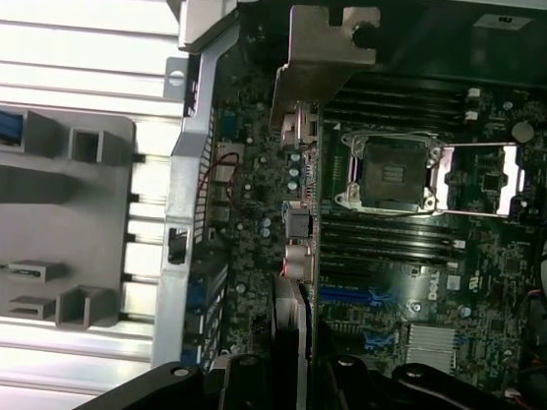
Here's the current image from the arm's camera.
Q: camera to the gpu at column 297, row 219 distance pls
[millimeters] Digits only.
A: 145
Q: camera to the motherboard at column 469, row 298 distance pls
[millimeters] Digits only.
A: 359
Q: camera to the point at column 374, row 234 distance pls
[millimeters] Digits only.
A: 358
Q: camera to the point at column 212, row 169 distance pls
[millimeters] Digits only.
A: 333
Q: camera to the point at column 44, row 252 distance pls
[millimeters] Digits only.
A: 379
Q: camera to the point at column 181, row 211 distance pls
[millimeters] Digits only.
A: 212
